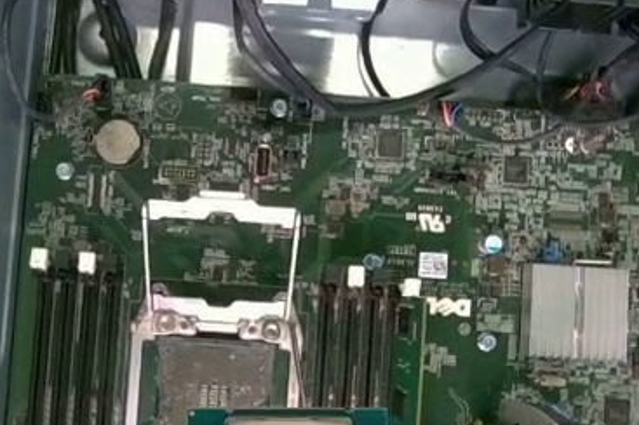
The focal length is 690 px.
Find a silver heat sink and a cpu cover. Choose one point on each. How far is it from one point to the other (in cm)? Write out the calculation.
Silver heat sink: pixel (573, 309), depth ≈ 30.1 cm
Cpu cover: pixel (221, 239), depth ≈ 31.0 cm
Offset in the image plane ≈ 15.7 cm
Depth offset = 31.0 - 30.1 = 0.9 cm
Total distance = √(offset in the image plane² + depth offset²) = √(15.7² + 0.9²) = 15.7 cm
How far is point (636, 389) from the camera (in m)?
0.31
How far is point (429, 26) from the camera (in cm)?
33.3
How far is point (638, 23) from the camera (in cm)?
25.4
